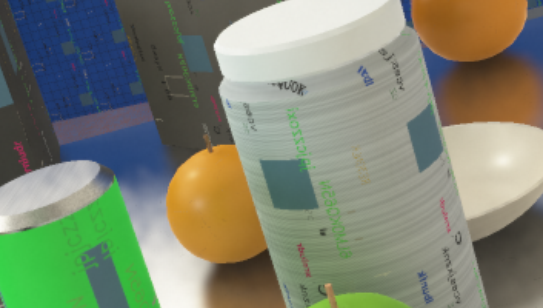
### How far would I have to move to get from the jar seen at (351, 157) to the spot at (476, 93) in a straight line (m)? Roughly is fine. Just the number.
0.36

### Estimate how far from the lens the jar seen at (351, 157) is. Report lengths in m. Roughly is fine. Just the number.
0.44

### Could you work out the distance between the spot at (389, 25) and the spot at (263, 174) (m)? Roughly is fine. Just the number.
0.08

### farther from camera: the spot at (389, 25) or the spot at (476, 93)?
spot at (476, 93)

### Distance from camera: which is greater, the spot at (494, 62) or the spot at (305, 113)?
spot at (494, 62)

